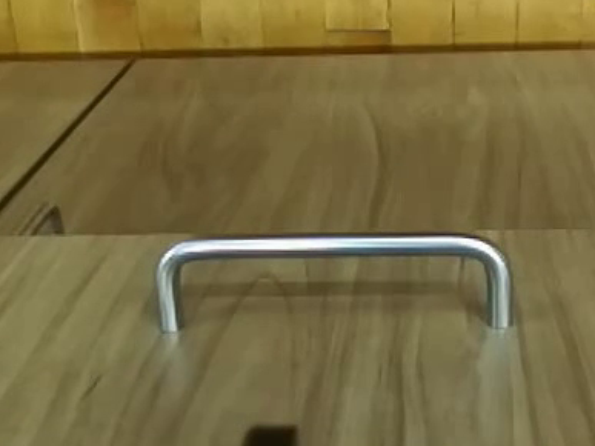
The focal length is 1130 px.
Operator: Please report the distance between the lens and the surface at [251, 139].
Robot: 29.8 inches from the camera.
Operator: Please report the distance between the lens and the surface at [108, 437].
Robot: 11.6 inches from the camera.
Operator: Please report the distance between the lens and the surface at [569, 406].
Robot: 11.5 inches from the camera.
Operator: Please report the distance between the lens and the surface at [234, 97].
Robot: 33.3 inches from the camera.
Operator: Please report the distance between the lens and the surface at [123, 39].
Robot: 41.4 inches from the camera.
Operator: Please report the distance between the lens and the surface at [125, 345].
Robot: 13.4 inches from the camera.
